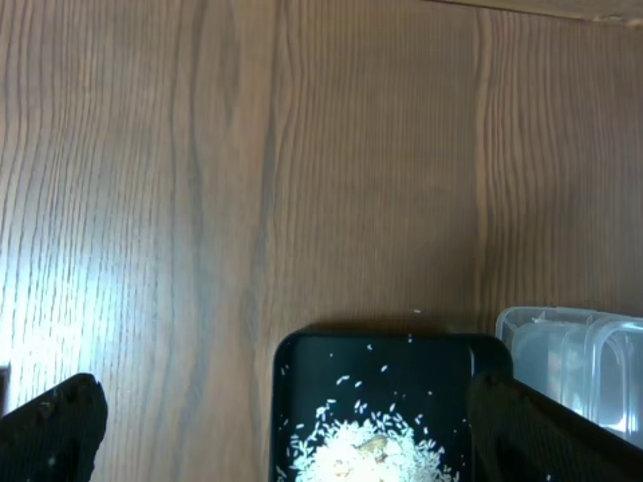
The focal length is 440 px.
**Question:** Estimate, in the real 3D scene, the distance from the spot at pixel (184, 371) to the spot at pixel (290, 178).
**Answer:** Approximately 0.182 m.

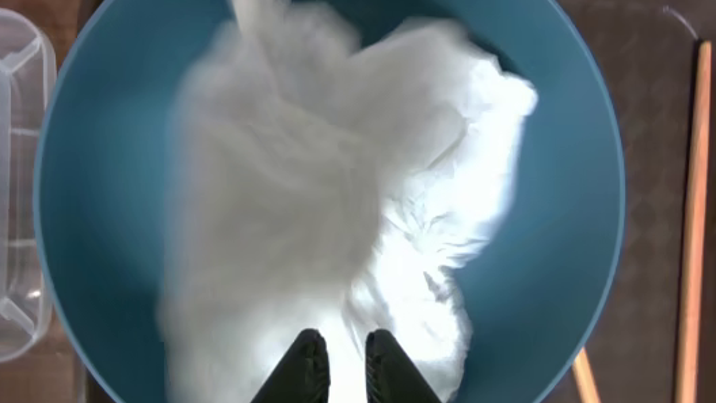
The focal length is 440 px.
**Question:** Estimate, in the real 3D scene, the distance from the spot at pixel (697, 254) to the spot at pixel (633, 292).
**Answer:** Approximately 0.036 m.

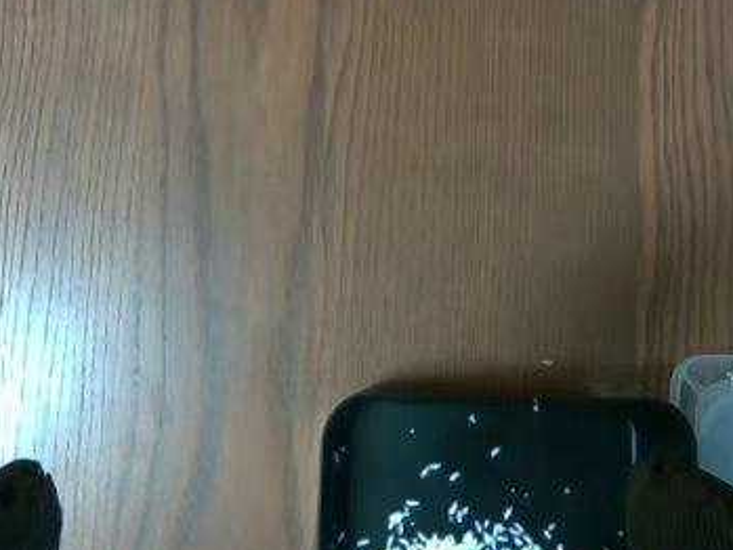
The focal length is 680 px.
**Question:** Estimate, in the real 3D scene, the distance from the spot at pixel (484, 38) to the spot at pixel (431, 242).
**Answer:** Approximately 0.124 m.

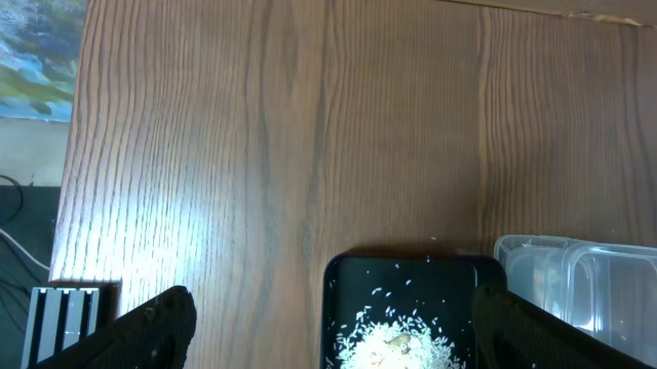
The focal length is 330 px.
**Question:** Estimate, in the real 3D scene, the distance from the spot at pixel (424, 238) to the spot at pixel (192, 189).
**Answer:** Approximately 0.259 m.

